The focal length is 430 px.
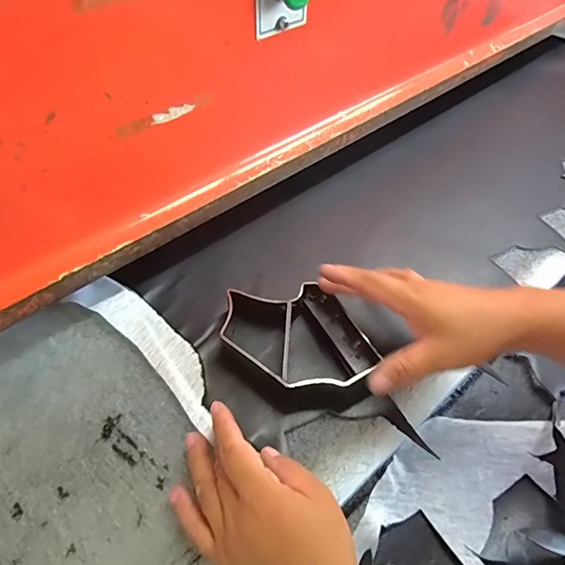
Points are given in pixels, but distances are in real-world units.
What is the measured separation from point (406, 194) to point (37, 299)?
0.417 meters

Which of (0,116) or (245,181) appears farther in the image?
(245,181)

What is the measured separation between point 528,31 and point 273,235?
596 mm

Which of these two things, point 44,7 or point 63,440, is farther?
point 63,440

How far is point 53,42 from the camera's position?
0.276 meters

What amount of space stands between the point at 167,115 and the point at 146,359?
217mm

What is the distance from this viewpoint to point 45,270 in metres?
0.358

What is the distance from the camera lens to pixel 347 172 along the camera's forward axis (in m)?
0.556

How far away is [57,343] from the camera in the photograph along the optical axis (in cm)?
40.0

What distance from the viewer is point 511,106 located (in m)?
0.687

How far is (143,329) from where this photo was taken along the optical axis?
1.327 feet

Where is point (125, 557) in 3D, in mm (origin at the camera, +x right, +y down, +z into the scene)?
(-110, 192, 300)

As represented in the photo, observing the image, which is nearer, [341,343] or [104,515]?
[104,515]

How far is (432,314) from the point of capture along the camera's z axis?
321mm

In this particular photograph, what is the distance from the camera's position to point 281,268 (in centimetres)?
45.9

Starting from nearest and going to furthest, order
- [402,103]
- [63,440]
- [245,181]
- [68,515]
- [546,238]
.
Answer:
[68,515] < [63,440] < [245,181] < [546,238] < [402,103]

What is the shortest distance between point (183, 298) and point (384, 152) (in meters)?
0.351

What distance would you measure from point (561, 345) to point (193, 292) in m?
0.321

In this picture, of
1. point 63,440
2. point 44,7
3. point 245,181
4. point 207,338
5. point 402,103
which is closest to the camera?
point 44,7

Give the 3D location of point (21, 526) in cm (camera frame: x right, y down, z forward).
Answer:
(-18.7, 17.5, 30.7)

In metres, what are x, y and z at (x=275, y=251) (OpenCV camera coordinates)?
(-0.008, -0.034, 0.476)

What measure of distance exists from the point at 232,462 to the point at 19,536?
16.7cm

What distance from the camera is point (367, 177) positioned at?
0.545 metres
